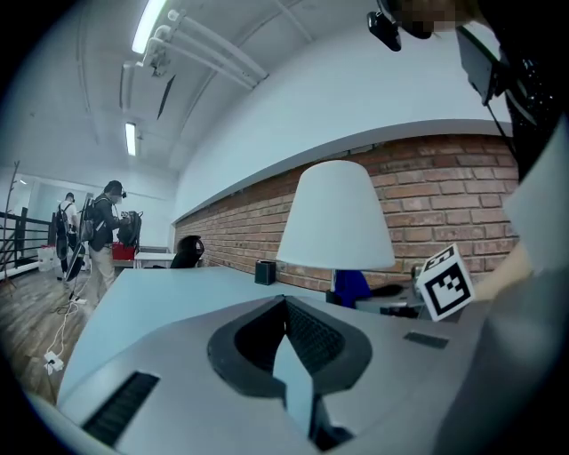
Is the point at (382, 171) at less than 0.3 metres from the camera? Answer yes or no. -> No
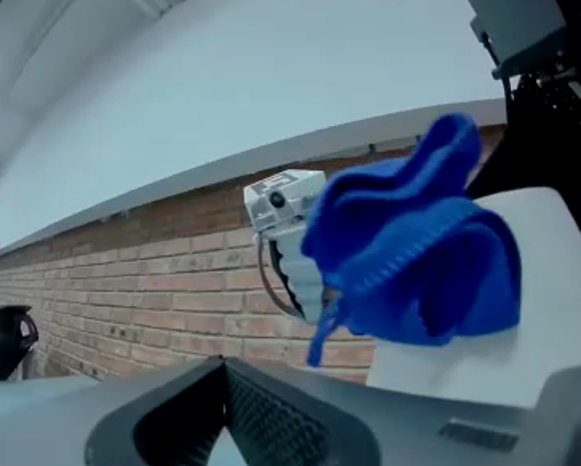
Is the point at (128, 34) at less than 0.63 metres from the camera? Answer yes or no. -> No
